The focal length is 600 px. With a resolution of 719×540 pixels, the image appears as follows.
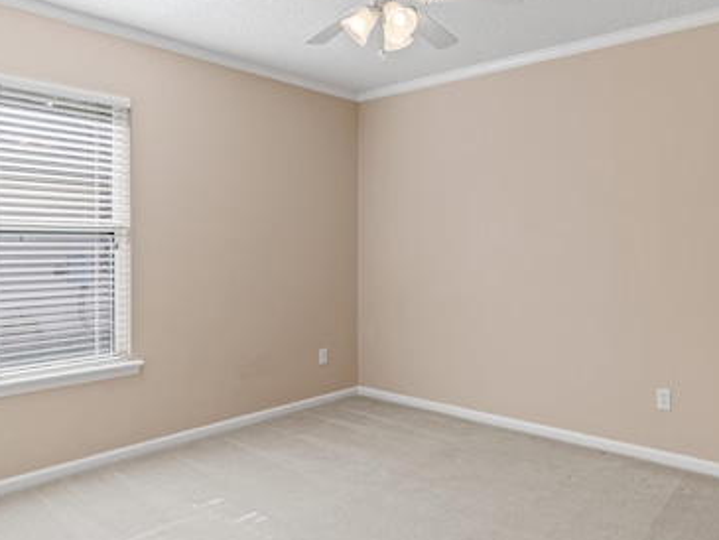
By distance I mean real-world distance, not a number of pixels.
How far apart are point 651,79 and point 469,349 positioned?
2.12 meters

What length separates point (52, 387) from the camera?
3.38 meters

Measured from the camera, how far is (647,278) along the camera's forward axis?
3269mm

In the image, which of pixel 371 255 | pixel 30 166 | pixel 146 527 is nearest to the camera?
pixel 146 527

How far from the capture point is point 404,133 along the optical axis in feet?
15.0

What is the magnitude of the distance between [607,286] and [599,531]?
146 cm

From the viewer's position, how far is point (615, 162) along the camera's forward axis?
3375 mm

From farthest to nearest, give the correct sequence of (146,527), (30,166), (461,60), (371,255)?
(371,255) → (461,60) → (30,166) → (146,527)

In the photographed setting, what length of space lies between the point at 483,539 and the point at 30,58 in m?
3.22

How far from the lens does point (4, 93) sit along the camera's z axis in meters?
3.21

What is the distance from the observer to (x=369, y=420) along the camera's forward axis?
168 inches

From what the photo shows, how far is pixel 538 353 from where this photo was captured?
12.5 ft

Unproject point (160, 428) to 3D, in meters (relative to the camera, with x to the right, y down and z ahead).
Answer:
(-1.18, 0.96, 3.83)

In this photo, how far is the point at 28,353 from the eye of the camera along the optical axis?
336 cm

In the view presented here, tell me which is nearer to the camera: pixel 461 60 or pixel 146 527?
pixel 146 527

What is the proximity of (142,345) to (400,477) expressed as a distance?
172 cm

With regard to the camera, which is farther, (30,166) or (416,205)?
(416,205)

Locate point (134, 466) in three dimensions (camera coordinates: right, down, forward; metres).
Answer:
(-1.23, 1.09, 3.55)

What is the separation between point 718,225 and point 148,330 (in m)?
3.31

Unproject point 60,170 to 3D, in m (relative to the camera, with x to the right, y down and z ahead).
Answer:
(-1.59, -0.54, 3.42)

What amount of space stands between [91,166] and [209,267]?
0.92 metres

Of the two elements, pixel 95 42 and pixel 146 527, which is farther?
pixel 95 42

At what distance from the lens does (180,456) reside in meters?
3.69
